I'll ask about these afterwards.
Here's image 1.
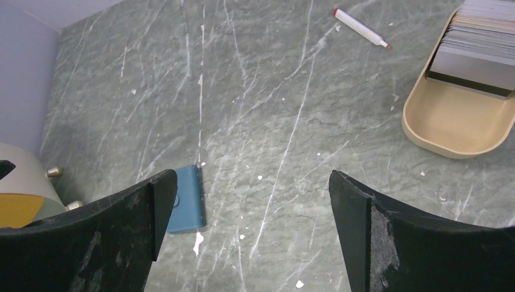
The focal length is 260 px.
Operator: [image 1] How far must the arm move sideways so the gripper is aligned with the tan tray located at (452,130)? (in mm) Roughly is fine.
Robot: Right 241 mm
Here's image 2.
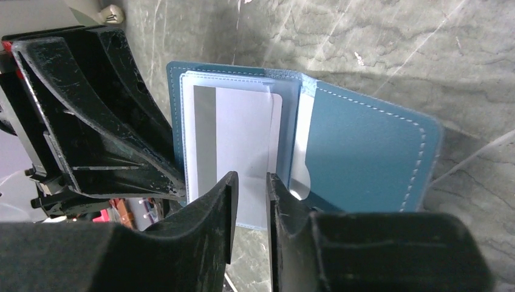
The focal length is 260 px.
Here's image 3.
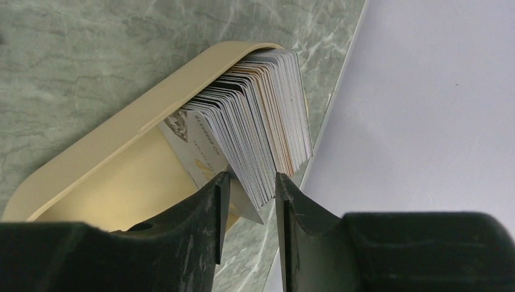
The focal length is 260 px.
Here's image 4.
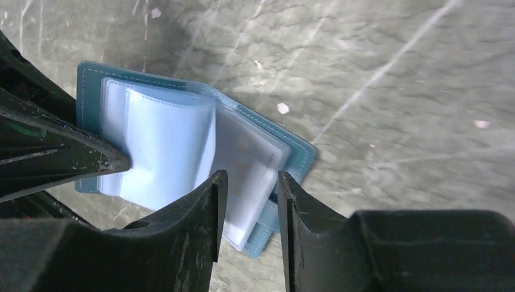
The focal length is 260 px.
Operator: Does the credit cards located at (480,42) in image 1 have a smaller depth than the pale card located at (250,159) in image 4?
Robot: No
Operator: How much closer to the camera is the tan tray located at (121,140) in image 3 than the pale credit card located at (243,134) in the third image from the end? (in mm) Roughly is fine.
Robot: 24 mm
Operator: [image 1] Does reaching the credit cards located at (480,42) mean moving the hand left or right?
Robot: Right
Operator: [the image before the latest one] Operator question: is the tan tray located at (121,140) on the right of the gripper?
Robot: No
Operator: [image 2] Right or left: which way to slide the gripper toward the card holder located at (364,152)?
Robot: Right
